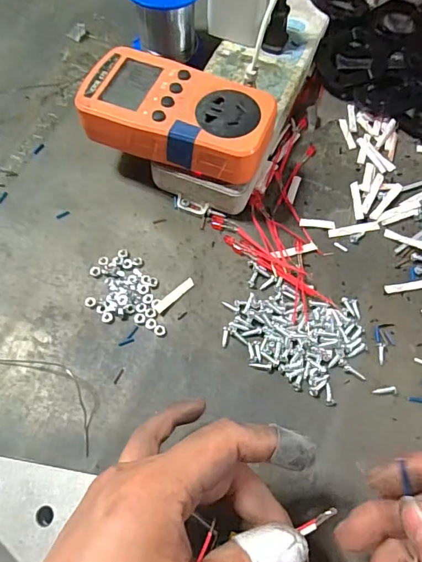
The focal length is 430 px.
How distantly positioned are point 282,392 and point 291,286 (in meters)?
0.073

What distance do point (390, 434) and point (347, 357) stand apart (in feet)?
0.170

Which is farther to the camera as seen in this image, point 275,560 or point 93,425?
point 93,425

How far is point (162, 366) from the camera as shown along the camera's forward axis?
27.5 centimetres

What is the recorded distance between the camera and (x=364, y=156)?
1.181 ft

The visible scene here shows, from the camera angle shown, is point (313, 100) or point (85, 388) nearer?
point (85, 388)

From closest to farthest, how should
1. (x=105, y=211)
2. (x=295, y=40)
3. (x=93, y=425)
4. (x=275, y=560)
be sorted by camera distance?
(x=275, y=560), (x=93, y=425), (x=105, y=211), (x=295, y=40)

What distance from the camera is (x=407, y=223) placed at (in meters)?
0.331

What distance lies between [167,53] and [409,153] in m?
0.241

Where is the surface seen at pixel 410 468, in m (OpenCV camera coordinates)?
(0.083, 0.078, 0.178)

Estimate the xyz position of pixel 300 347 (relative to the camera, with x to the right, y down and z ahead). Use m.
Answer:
(0.058, 0.043, 0.277)

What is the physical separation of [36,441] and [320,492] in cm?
16.8

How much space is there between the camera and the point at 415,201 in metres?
0.337

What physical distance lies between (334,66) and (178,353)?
0.301m

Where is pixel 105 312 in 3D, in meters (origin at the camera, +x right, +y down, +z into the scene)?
(-0.071, 0.021, 0.289)

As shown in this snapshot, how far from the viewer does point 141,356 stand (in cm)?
27.8

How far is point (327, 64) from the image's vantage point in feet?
1.289

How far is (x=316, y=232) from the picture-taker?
32.4cm

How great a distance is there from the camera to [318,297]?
294mm

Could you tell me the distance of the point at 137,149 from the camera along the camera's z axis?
29.9cm

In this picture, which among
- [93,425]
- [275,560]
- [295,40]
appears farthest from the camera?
[295,40]

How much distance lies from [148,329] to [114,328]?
0.91 inches

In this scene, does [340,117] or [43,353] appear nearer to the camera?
[43,353]
